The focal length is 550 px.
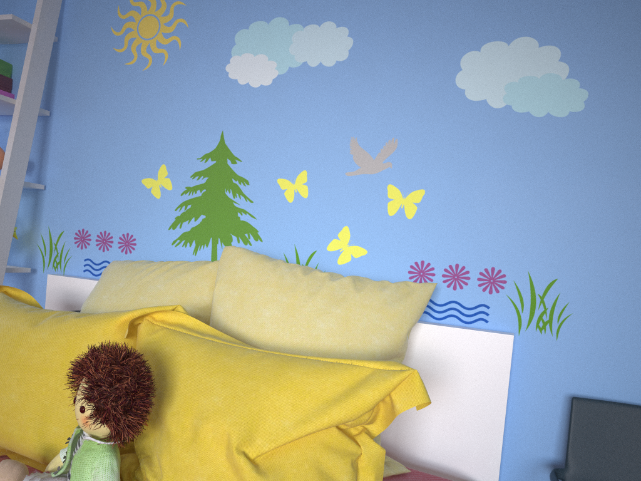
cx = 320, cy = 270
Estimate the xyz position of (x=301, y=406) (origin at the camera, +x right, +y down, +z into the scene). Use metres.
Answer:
(-0.03, 0.25, 1.00)

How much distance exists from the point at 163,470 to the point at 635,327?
1.18 meters

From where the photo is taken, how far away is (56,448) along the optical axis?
1137mm

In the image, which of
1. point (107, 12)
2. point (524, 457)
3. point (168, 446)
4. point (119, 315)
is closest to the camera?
point (168, 446)

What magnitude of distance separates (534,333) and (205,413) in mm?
925

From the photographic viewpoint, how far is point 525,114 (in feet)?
4.90

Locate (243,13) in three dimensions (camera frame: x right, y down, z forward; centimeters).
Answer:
(-25, -82, 177)

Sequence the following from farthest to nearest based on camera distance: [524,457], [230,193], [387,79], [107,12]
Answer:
1. [107,12]
2. [230,193]
3. [387,79]
4. [524,457]

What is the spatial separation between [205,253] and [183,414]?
865 millimetres

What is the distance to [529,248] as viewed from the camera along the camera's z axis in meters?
1.49

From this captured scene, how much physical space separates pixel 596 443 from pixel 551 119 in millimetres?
838

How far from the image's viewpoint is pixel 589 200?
1443 millimetres

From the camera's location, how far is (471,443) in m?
1.46

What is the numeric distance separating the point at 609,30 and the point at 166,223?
142 cm

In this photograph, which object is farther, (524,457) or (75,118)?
(75,118)

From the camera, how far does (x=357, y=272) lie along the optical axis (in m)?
1.65

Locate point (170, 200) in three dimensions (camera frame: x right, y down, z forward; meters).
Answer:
(-0.50, -0.24, 1.87)

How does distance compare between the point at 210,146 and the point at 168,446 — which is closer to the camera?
the point at 168,446

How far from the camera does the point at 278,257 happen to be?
5.69 ft

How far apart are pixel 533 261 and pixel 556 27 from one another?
62 centimetres

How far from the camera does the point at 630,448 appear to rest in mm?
1349

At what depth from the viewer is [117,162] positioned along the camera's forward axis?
1.94 m

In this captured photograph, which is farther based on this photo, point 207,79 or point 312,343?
point 207,79
